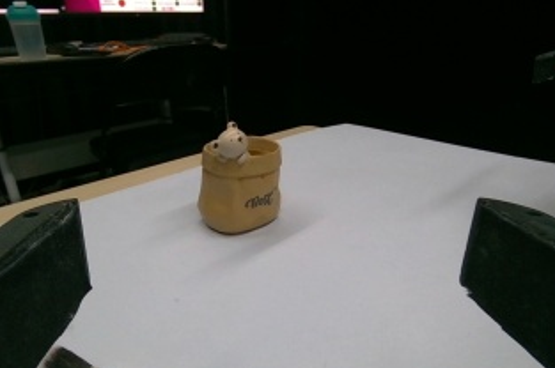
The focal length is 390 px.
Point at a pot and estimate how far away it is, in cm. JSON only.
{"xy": [240, 184], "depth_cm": 35.3}
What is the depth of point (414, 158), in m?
0.581
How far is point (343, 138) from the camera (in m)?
0.676
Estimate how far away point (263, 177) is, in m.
0.361
